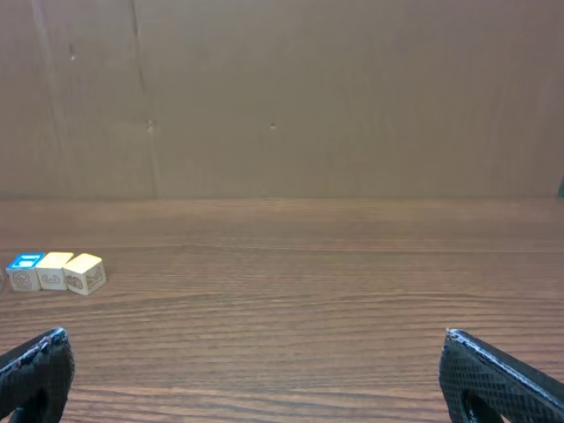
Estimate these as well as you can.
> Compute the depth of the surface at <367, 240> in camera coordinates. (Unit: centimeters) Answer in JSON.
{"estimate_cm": 51.2}
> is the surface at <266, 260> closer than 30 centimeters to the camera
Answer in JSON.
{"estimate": false}
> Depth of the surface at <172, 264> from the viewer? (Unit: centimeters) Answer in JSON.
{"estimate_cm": 44.8}
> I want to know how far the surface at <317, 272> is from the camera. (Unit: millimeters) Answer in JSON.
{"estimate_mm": 444}
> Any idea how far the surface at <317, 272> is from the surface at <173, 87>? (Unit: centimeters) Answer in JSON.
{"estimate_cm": 33.8}
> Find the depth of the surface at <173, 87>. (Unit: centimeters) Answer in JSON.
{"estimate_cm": 54.8}
